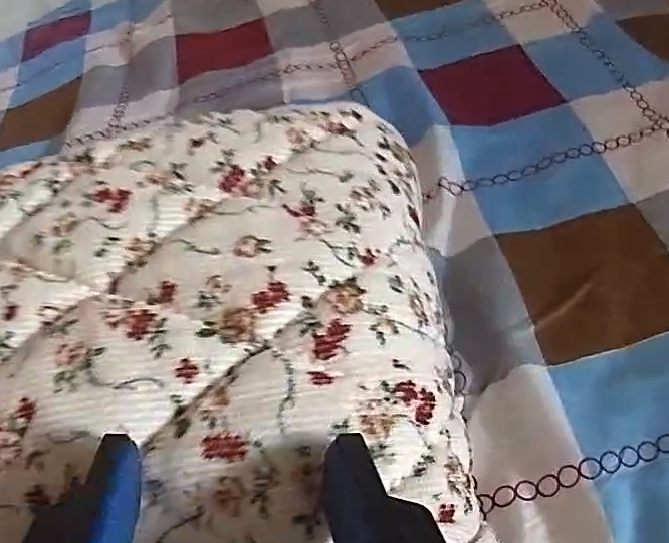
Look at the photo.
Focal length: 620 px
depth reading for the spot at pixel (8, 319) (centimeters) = 14.4
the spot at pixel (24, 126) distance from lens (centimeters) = 42.4
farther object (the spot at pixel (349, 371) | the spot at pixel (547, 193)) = spot at pixel (547, 193)
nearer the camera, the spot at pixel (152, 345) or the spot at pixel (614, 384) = spot at pixel (152, 345)
